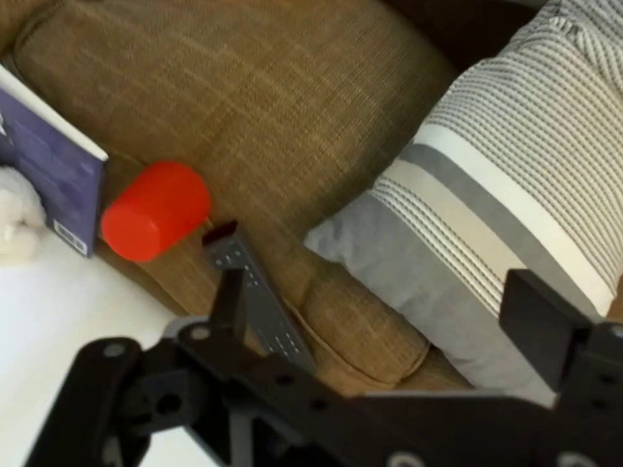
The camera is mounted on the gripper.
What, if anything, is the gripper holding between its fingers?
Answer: The gripper doesn't appear to be holding anything.
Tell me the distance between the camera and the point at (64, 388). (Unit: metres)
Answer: About 0.092 m.
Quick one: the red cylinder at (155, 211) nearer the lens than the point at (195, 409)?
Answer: No.
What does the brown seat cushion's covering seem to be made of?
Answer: Woven fabric
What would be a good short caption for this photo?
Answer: A robot gripper hovers over a brown couch scattered with a few household items.
